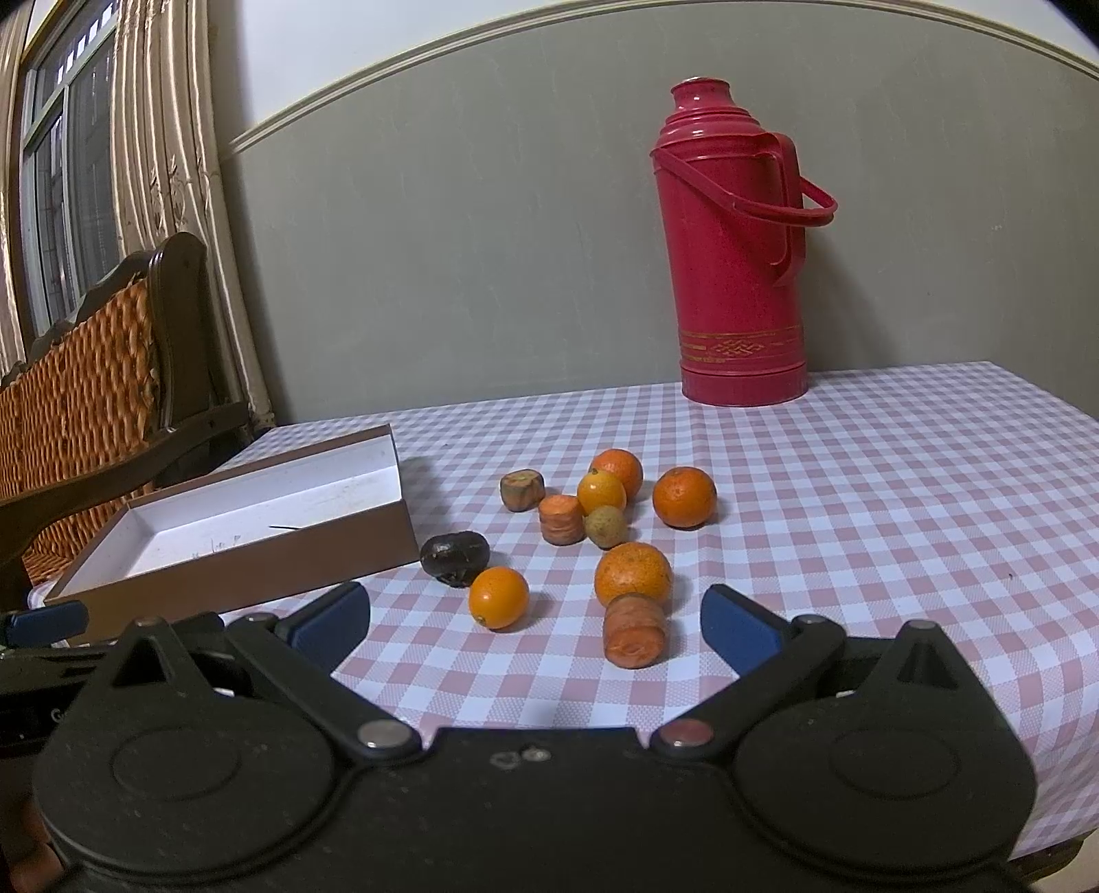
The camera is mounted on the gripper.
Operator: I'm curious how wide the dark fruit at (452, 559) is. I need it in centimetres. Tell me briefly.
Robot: Around 4.1 cm, I'd say.
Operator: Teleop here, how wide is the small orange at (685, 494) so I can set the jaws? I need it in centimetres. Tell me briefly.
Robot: 4.0 cm wide.
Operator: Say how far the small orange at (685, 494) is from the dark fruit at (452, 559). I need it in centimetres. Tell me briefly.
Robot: Close to 14.5 cm.
